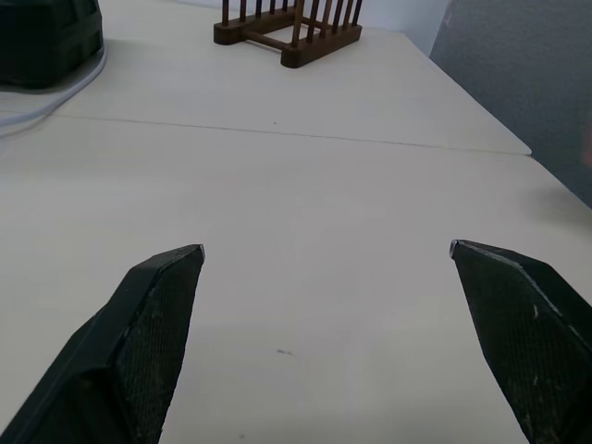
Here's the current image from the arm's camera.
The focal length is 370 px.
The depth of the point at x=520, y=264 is 7.5 cm.
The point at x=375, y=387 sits 14.7 cm from the camera.
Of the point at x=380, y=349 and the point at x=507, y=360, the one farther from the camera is the point at x=380, y=349.
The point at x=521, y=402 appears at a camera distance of 7.2 cm.
